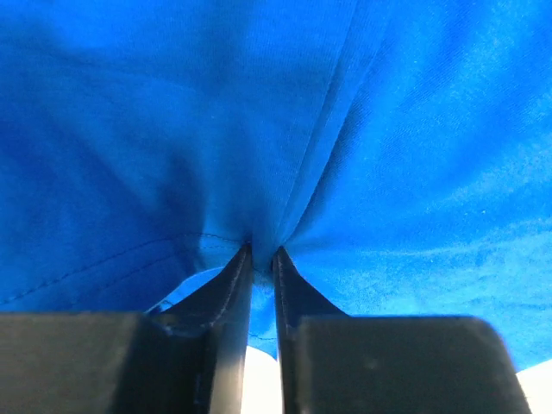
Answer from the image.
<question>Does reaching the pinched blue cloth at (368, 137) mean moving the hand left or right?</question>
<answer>right</answer>
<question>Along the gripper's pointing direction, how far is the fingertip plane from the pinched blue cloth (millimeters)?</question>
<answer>8</answer>
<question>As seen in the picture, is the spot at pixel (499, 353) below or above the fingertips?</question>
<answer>below</answer>
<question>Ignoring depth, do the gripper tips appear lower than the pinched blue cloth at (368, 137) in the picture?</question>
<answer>yes</answer>
